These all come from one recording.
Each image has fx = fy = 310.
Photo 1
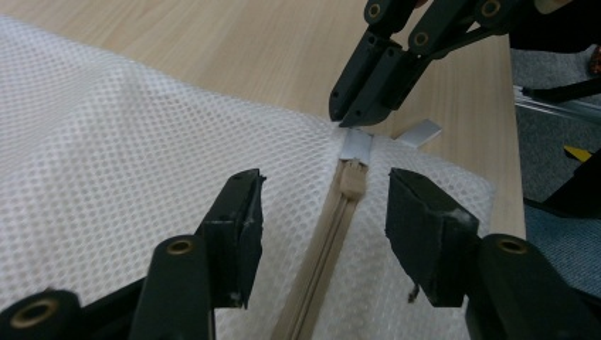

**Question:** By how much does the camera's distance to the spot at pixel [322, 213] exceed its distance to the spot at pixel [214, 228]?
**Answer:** ~0.078 m

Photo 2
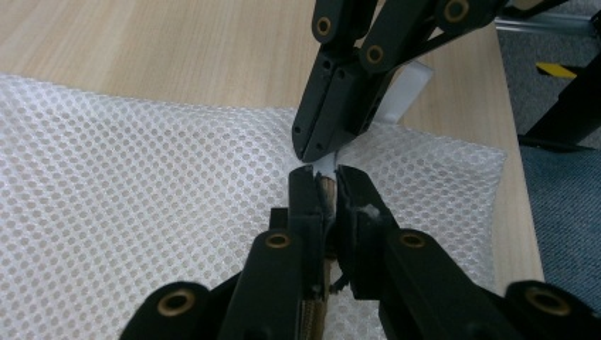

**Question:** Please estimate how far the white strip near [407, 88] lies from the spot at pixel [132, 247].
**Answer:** ~0.136 m

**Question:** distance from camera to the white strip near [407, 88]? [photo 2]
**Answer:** ~0.144 m

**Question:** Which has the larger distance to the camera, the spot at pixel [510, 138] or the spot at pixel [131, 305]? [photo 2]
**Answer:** the spot at pixel [510, 138]

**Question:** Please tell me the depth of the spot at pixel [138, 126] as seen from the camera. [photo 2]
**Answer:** ~0.136 m

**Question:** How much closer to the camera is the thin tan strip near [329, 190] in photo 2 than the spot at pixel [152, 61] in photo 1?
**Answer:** 0.094 m

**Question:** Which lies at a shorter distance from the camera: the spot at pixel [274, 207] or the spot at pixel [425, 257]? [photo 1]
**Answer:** the spot at pixel [425, 257]

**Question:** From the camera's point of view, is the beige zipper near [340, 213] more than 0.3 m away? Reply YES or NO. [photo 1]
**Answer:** NO

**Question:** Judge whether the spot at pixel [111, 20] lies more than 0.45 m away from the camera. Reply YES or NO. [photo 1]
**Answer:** NO

